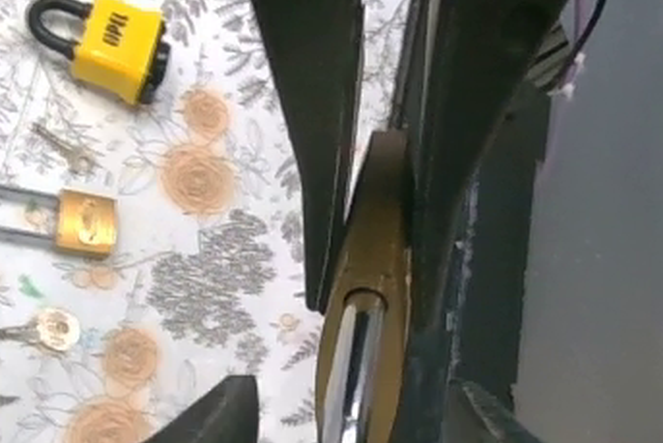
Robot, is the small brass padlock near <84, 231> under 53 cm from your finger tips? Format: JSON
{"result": true}
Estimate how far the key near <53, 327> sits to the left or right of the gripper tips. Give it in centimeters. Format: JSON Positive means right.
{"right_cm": -14.2}
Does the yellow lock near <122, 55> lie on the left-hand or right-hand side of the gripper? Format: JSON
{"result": "left"}
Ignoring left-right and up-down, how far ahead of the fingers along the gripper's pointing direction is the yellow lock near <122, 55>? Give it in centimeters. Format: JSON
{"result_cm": 25.3}
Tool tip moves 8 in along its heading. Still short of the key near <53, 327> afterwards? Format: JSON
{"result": false}
